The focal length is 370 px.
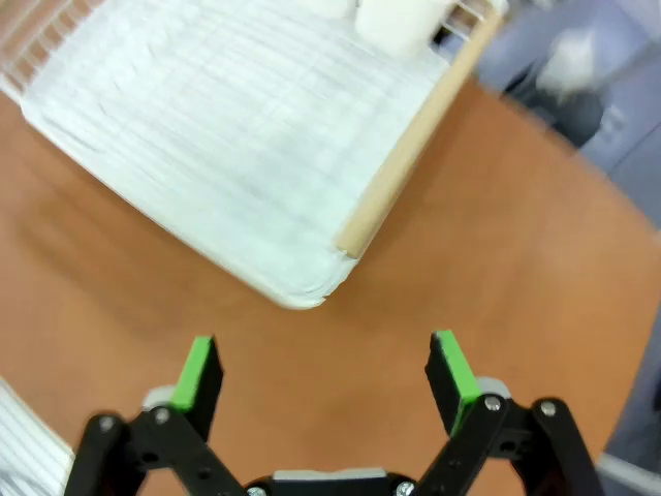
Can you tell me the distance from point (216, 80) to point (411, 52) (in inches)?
8.20

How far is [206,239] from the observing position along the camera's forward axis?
0.322 meters

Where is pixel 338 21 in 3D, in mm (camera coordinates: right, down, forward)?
(8, -272, 379)

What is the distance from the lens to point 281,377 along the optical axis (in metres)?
0.323

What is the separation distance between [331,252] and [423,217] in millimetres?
98

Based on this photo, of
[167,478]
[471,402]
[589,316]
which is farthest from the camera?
[589,316]

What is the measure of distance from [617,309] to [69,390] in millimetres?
618

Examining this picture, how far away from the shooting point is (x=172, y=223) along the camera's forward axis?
1.050 ft

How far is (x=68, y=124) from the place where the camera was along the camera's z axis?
0.333m

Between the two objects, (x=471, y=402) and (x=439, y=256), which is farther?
(x=439, y=256)

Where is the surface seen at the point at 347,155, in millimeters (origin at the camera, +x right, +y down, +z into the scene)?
(15, -95, 352)

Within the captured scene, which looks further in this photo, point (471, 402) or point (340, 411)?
point (340, 411)

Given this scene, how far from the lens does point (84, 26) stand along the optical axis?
0.354 m

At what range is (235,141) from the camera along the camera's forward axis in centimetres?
34.5

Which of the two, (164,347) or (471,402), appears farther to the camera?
(164,347)

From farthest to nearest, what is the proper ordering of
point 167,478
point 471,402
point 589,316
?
point 589,316 → point 167,478 → point 471,402

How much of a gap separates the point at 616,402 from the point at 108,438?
0.499 m

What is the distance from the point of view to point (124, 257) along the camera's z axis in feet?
1.069

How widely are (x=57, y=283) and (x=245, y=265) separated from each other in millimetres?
210

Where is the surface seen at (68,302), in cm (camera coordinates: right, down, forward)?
(-26.7, 4.8, 31.4)

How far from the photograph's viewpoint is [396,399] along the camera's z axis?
1.075ft

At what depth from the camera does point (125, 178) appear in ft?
1.073

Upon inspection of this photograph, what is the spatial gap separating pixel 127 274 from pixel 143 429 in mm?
276
